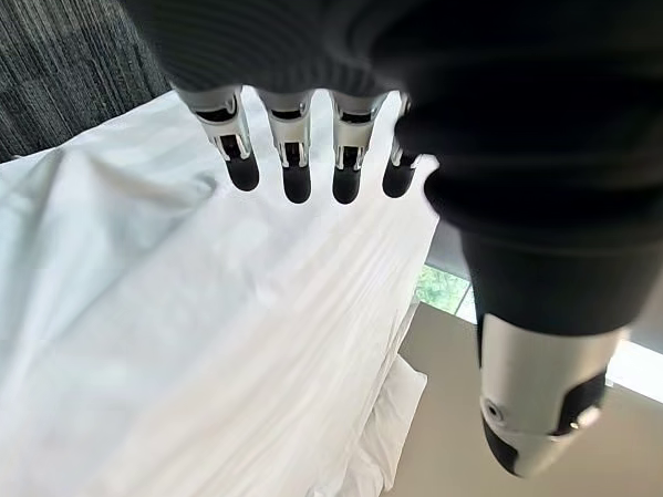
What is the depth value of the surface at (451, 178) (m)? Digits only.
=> 0.061
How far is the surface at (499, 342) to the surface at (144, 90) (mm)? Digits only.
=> 727
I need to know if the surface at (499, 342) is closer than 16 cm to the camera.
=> yes
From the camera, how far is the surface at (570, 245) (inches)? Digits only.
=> 2.0
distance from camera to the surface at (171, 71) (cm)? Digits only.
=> 7.9
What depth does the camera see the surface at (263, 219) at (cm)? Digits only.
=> 29.1
